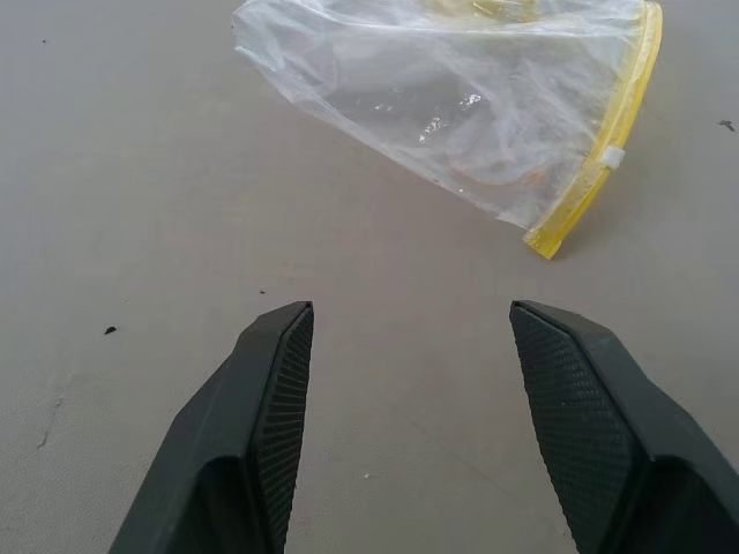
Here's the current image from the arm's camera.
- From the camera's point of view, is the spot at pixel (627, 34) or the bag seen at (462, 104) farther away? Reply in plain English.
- the spot at pixel (627, 34)
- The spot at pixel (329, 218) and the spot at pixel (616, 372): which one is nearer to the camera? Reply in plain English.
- The spot at pixel (616, 372) is in front.
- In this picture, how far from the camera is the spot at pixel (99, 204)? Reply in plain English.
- The spot at pixel (99, 204) sits about 0.158 m away.
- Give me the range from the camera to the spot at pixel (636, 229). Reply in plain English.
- Maybe 0.162 m.
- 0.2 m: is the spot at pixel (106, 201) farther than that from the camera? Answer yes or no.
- no
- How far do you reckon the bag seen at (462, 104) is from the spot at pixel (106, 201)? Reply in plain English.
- I'd say 0.143 m.
